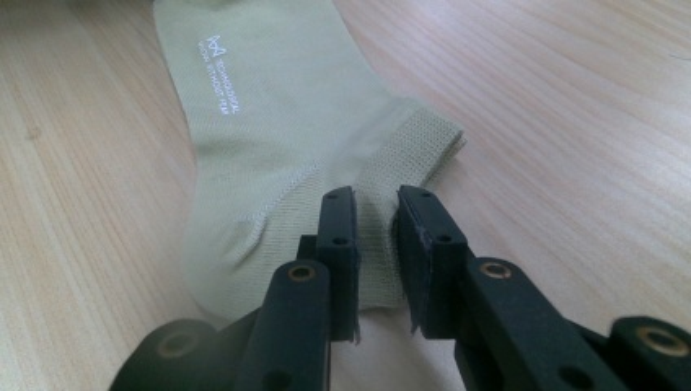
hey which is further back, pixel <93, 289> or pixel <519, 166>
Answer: Pixel <519, 166>
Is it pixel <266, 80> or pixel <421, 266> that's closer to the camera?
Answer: Pixel <421, 266>
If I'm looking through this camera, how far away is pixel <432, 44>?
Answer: Around 6.5 in
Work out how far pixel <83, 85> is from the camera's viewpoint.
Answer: Around 6.0 in
